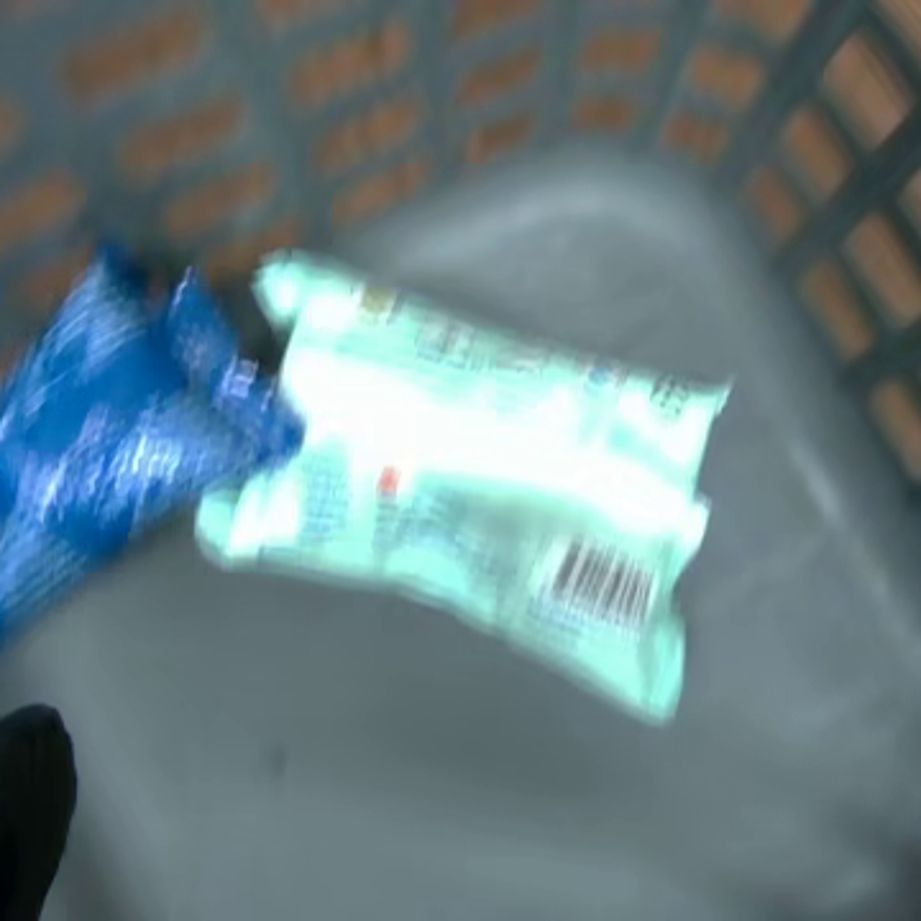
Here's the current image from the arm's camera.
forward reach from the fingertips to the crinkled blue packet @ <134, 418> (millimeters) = 97
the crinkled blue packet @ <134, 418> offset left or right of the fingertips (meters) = left: 0.080
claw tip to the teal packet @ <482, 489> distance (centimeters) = 11.1
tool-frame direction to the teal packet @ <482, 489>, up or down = down
